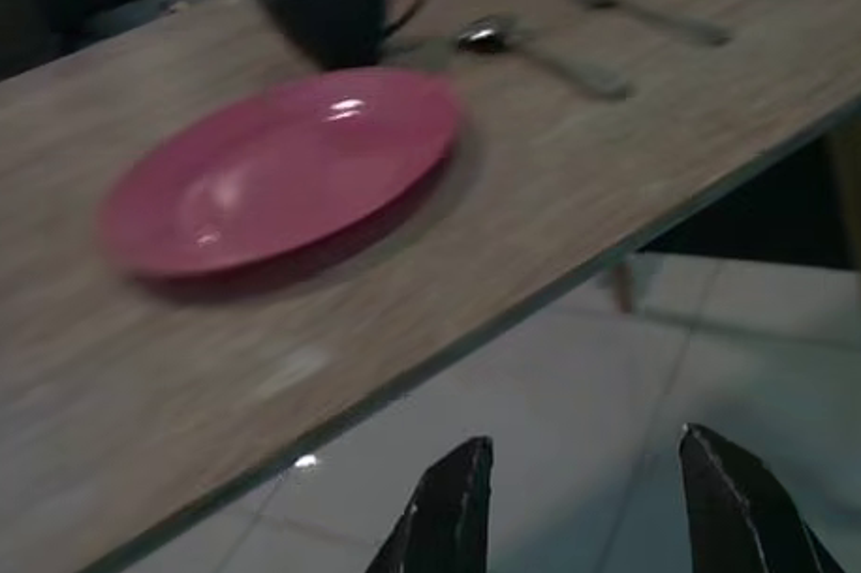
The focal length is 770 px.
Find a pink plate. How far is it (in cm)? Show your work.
Position in the image: (282, 168)
Edge pixels: (103, 243), (456, 98)
Size in pixels = √((456 − 103)² + (243 − 98)²) = 382 px
Actual size ≈ 20.6 cm
Depth = focal length × actual size / size in pixels = 770 × 20.6 / 382 = 41.5 cm
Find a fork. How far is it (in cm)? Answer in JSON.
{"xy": [647, 12], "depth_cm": 50.7}
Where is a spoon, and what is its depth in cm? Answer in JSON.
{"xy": [544, 55], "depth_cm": 49.2}
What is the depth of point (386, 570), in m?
0.08
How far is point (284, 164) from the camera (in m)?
0.46
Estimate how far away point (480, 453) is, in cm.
10.0
